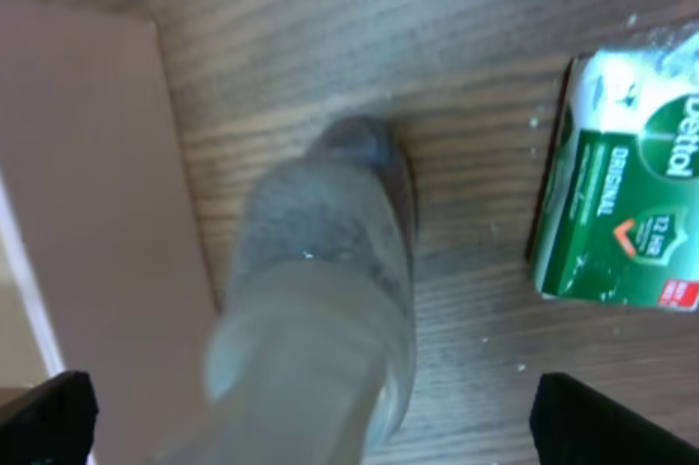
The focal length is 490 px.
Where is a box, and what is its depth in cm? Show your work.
Location: (662, 120)
Opposite edges: (629, 304), (679, 62)
Size in pixels = sqrt((679 - 629)^2 + (304 - 62)^2) = 247 px
True size: about 8.4 cm
Distance from the camera = focal length * true size / size in pixels = 490 * 8.4 / 247 = 16.7 cm
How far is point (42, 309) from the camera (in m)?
0.14
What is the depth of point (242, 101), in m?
0.21
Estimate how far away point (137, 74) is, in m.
0.19
